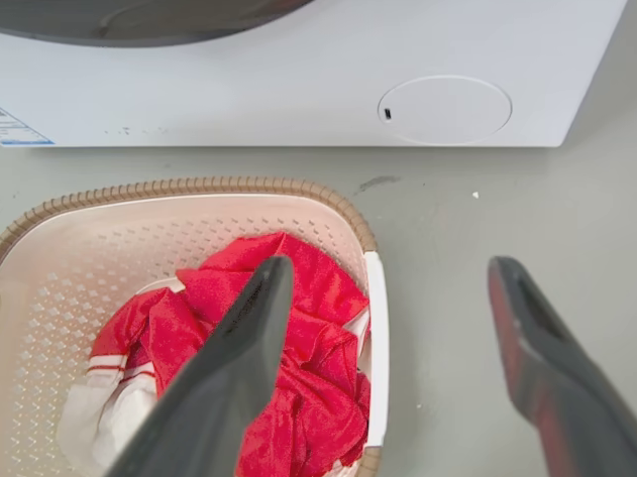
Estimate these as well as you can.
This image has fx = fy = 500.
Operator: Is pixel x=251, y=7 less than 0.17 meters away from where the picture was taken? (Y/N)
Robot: N
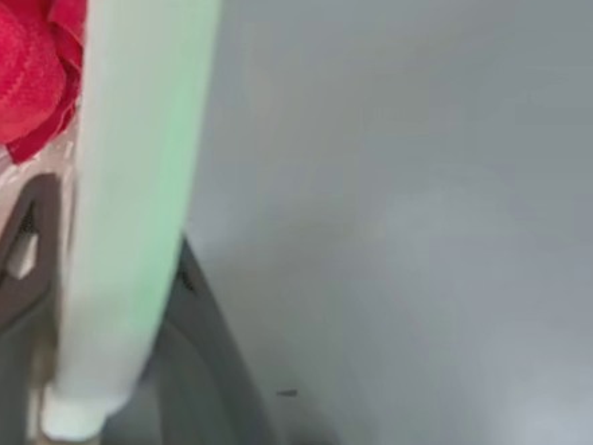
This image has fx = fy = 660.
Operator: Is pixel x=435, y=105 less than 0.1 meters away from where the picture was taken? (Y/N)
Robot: N
